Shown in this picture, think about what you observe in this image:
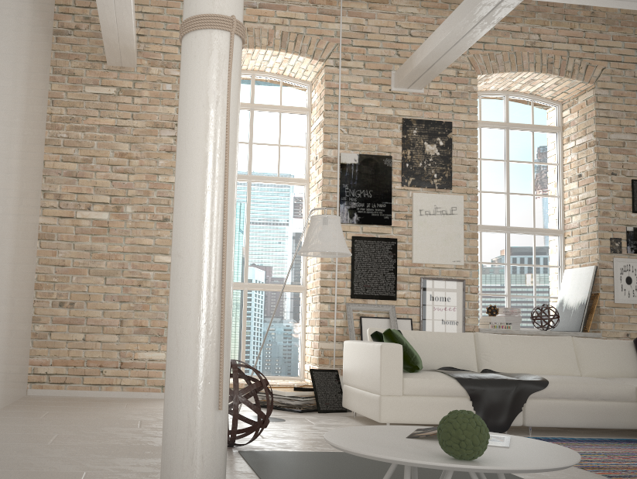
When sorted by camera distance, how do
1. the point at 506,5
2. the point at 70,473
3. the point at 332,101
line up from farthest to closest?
the point at 332,101 → the point at 506,5 → the point at 70,473

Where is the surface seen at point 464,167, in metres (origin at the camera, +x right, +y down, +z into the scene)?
(1.62, -0.80, 8.03)

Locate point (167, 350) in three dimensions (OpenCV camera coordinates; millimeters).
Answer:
(-553, 409, 2487)

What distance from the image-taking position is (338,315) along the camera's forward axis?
24.5 feet

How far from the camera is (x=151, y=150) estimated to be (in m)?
7.22

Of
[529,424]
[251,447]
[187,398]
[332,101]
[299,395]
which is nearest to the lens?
[187,398]

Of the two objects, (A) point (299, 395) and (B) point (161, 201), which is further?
(B) point (161, 201)

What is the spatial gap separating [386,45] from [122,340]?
14.4 ft

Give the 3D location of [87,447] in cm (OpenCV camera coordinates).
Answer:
(-137, 124, 398)

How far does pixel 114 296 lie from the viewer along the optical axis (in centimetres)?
694

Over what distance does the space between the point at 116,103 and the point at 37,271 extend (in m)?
1.96

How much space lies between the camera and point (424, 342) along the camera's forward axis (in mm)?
6275

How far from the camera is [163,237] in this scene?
714 cm

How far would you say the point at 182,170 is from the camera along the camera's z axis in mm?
2537

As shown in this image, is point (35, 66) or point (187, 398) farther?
point (35, 66)

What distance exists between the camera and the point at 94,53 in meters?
7.20

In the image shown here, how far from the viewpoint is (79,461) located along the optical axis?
3.56 metres

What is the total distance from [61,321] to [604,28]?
709 centimetres

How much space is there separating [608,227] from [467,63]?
2.47 meters

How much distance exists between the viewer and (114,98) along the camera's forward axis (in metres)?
7.19

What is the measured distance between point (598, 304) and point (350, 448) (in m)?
6.55

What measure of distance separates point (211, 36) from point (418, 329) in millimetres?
5585

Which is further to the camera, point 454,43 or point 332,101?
point 332,101
